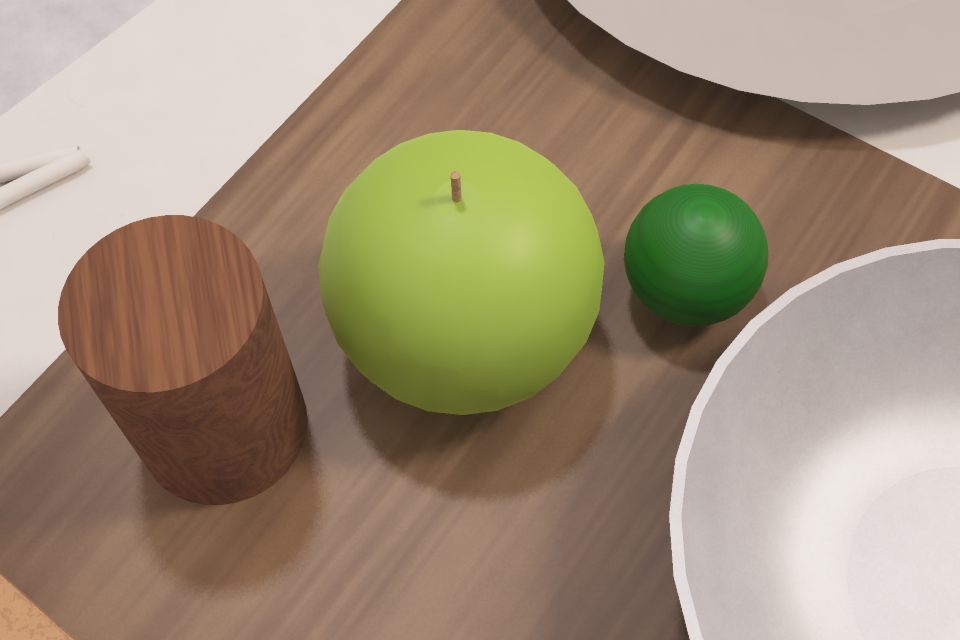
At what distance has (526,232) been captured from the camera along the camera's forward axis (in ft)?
1.031

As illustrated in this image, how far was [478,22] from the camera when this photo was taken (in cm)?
44.2

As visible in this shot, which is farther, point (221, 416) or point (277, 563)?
point (277, 563)

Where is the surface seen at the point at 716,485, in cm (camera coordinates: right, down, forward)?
(6.4, 4.5, 32.8)

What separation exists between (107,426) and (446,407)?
0.357 ft

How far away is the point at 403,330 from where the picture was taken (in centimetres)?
31.4

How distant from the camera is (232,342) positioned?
294mm

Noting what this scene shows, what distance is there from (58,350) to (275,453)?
8.7 cm

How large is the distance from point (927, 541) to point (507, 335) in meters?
0.134

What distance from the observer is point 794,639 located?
1.065 feet

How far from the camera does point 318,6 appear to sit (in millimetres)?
449

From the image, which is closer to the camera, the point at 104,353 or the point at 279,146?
the point at 104,353

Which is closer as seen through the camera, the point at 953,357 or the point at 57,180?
the point at 953,357

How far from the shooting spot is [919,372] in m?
0.357

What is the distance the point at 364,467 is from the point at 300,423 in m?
0.023

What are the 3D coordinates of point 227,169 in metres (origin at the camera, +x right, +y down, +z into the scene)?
(-0.086, -0.051, 0.414)

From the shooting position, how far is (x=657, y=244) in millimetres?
351
